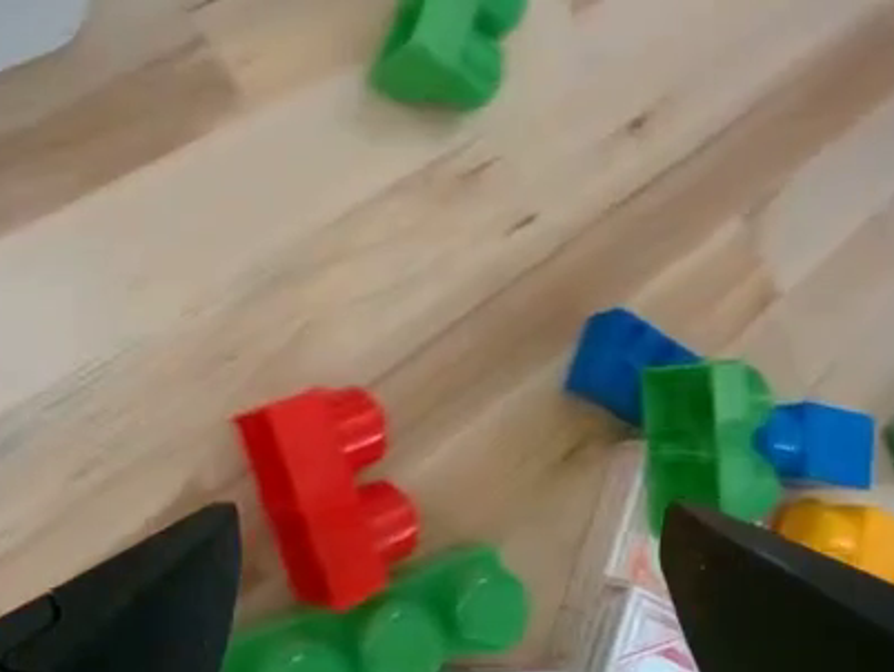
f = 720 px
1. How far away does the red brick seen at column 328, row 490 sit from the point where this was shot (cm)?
About 20.9 centimeters.
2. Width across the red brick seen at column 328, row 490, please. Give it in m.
About 0.038 meters.
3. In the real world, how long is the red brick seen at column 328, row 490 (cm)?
About 6.3 centimeters.
